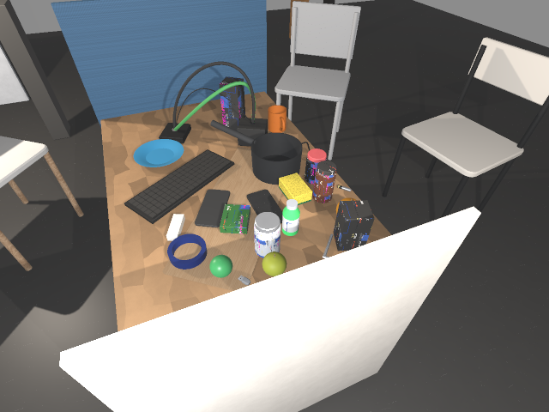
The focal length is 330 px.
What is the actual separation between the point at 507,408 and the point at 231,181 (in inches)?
51.07

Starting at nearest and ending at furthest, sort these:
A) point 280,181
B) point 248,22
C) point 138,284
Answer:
point 138,284 < point 280,181 < point 248,22

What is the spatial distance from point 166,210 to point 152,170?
9.20 inches

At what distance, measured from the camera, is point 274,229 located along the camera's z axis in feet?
2.584

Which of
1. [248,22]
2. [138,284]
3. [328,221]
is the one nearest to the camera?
[138,284]

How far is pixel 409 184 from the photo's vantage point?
2090 millimetres

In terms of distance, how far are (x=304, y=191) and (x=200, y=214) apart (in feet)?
1.056

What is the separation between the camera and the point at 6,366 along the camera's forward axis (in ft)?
4.176

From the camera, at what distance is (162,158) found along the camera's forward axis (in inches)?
46.07

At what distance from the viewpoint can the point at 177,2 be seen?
1201 mm

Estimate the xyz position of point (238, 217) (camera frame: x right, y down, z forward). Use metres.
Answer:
(-0.104, 0.033, 0.930)

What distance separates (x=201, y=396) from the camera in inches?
27.72

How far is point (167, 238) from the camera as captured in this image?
0.896 metres

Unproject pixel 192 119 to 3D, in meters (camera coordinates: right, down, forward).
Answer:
(-0.346, -0.364, 1.375)

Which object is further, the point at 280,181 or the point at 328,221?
the point at 280,181

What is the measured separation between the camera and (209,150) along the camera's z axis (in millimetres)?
1189

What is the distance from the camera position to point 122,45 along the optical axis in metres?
1.222

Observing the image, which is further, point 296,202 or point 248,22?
point 248,22

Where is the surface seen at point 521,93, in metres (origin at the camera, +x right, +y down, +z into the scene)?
(1.147, -0.525, 1.513)

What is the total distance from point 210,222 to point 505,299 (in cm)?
143.5

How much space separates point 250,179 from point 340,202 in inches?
14.53

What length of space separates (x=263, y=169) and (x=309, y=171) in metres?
0.147

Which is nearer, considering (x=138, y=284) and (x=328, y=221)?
(x=138, y=284)
